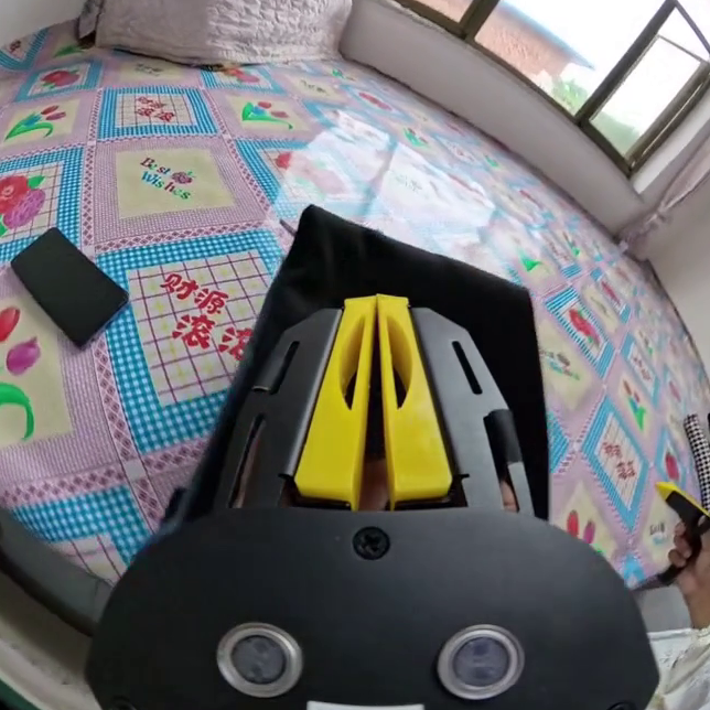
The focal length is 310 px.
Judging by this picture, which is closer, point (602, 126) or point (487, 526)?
point (487, 526)

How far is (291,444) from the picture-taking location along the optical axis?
0.246 ft

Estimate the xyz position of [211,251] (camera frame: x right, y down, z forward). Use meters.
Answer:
(-0.146, -0.098, 0.282)

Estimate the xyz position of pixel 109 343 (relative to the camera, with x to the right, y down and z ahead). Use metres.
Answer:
(-0.194, -0.002, 0.204)

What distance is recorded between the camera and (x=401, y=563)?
4.8cm

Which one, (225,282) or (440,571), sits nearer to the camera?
(440,571)

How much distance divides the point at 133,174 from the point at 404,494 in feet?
1.41

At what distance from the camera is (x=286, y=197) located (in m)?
0.37

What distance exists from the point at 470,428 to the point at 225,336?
22.3 centimetres

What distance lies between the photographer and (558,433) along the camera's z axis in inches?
15.08

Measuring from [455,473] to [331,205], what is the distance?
410 millimetres

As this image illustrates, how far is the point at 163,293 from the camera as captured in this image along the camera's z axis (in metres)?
0.24

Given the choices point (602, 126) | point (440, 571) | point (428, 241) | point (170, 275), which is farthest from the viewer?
point (602, 126)

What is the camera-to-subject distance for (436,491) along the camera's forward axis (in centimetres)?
6.6

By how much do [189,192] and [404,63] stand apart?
4.337ft

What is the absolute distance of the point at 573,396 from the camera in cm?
44.2

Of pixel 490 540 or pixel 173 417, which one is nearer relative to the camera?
pixel 490 540

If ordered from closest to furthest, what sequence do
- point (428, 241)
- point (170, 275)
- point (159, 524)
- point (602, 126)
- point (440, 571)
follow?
point (440, 571), point (159, 524), point (170, 275), point (428, 241), point (602, 126)

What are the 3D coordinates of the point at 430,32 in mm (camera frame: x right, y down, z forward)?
(290, -1332, 808)

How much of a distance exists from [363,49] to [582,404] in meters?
1.54

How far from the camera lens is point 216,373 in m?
0.23

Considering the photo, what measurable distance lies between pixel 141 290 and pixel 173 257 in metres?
0.05

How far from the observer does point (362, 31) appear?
84.9cm
